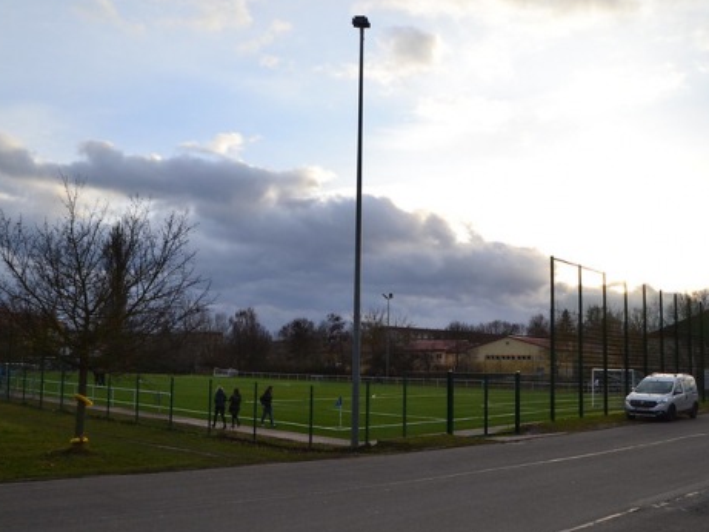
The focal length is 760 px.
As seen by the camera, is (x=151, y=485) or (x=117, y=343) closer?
(x=151, y=485)

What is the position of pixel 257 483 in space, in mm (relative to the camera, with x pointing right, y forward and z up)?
(-1703, 13226, -3824)

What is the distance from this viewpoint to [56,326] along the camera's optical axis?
650 inches

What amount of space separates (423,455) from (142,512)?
9.91 meters

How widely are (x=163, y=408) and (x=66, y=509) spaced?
1028 inches

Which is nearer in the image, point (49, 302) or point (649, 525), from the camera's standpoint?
point (649, 525)

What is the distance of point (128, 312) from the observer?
16957mm

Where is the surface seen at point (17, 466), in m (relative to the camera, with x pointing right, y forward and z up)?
(-6.64, 14.76, -3.96)

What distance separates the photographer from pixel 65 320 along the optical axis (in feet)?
55.1

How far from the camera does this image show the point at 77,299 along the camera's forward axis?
54.7 feet

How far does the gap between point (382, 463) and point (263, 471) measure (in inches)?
116

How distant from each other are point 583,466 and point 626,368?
74.1 ft

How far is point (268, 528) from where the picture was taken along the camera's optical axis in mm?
9048

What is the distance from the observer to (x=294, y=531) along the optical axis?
350 inches

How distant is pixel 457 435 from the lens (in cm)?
2415

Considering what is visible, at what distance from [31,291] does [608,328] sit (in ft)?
87.0

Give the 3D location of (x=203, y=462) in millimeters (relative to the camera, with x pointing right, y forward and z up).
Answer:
(-3352, 16726, -4360)

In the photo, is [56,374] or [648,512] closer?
[648,512]

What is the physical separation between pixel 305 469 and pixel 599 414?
22042mm

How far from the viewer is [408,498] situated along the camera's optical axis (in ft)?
37.7

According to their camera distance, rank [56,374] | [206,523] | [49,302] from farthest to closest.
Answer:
[56,374], [49,302], [206,523]

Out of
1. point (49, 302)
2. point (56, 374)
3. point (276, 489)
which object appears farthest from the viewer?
point (56, 374)

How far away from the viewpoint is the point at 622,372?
3810 centimetres
